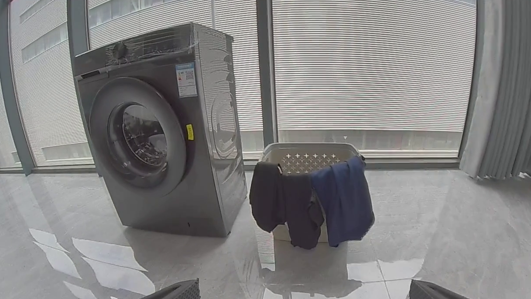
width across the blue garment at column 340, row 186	6.6 inches.
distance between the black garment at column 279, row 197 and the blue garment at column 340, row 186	8.4 inches.
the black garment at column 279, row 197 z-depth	30.7 inches.
